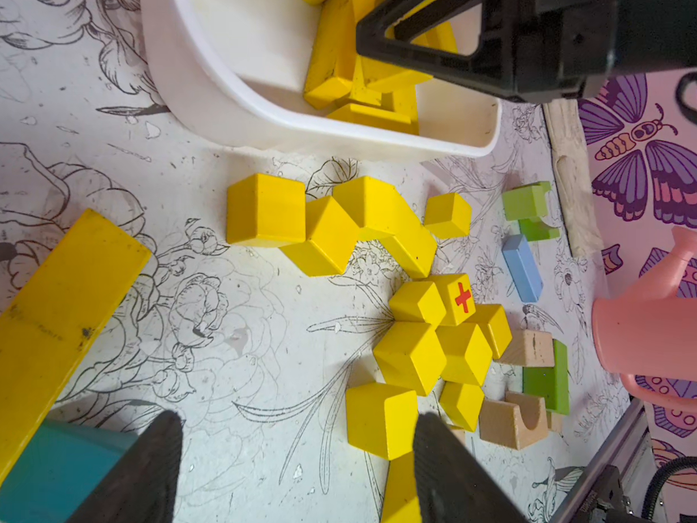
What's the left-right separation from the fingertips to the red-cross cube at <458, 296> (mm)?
112 millimeters right
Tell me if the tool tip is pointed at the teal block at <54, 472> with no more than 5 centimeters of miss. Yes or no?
no
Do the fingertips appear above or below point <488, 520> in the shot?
above
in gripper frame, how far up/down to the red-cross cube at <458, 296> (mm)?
80 millimeters down
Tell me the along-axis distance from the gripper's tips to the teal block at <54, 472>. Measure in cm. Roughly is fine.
approx. 2 centimeters
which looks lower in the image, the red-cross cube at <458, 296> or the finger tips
the finger tips
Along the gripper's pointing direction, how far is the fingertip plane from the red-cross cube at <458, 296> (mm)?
approx. 155 millimeters
